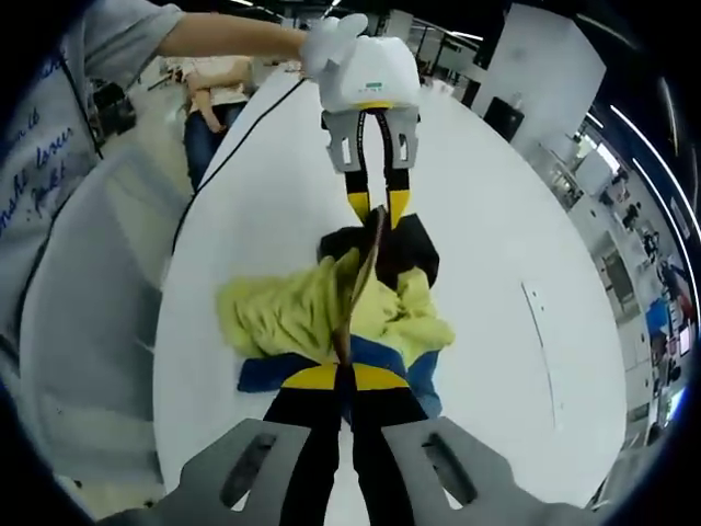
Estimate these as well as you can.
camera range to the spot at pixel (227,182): 0.351 meters
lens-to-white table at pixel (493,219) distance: 0.422 meters
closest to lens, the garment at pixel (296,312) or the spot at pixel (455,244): the garment at pixel (296,312)
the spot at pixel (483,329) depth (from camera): 0.278 meters
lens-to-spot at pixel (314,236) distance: 0.316 meters
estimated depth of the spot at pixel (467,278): 0.321 meters
